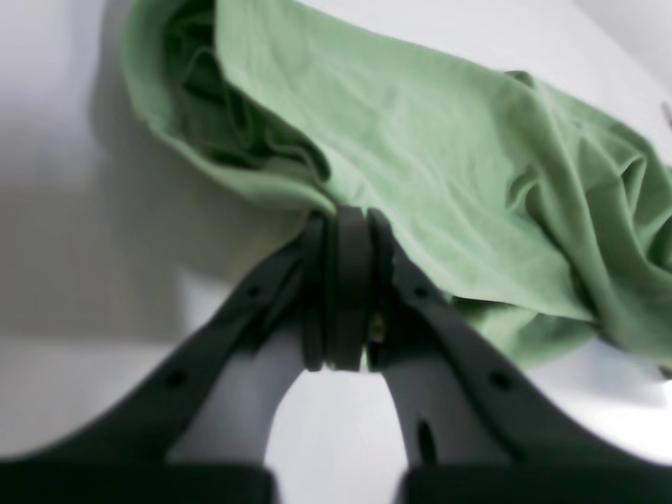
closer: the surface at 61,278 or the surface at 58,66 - the surface at 61,278
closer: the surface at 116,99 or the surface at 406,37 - the surface at 116,99
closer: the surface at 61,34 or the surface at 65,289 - the surface at 65,289
